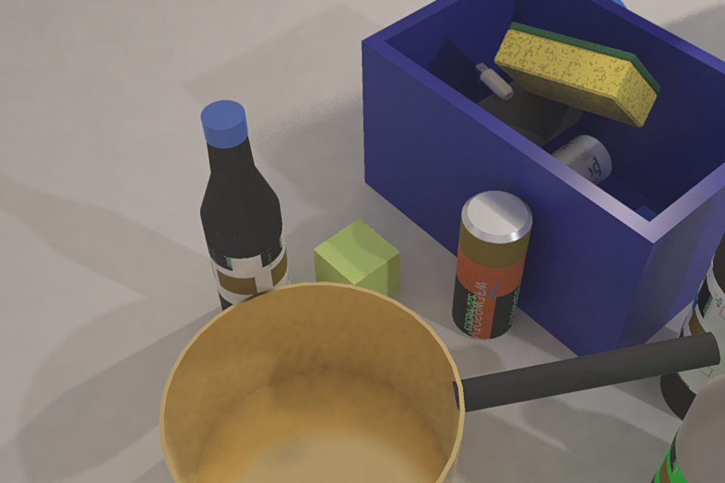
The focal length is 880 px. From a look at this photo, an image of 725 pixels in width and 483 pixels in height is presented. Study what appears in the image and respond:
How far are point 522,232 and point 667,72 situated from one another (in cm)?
22.0

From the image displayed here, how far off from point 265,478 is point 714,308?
34.6 cm

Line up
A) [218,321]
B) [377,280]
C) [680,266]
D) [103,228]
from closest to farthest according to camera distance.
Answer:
[218,321], [680,266], [377,280], [103,228]

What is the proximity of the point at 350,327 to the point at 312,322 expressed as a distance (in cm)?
2.9

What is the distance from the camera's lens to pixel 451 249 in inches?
31.71

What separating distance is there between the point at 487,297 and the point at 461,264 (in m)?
0.034

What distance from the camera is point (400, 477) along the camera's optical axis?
66.3cm

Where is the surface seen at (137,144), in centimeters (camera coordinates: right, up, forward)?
(-23.2, 10.0, 91.2)

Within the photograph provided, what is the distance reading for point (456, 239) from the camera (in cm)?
79.0

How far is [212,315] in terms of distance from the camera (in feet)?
2.523

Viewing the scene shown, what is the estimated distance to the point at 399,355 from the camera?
0.672 meters

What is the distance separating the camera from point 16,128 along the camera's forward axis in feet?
3.057

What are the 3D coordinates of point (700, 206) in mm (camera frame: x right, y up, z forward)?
(236, 24, 615)

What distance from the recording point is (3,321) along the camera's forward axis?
0.769m

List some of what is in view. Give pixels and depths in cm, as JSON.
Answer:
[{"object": "sponge", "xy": [578, 73], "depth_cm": 69.1}, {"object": "can", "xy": [490, 263], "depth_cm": 66.5}]

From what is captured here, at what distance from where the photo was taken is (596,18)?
0.778 m

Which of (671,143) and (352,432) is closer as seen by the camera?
(352,432)

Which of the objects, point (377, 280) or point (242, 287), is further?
point (377, 280)
